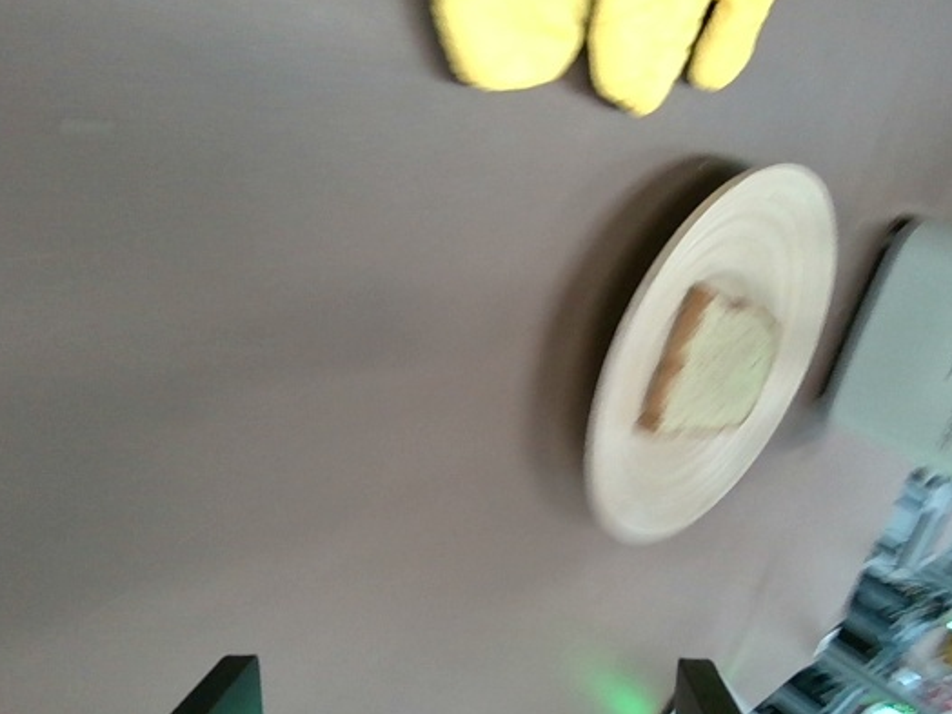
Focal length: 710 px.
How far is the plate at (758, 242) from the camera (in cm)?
50.8
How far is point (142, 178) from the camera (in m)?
0.248
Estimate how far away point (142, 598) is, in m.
0.320
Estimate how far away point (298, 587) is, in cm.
38.5
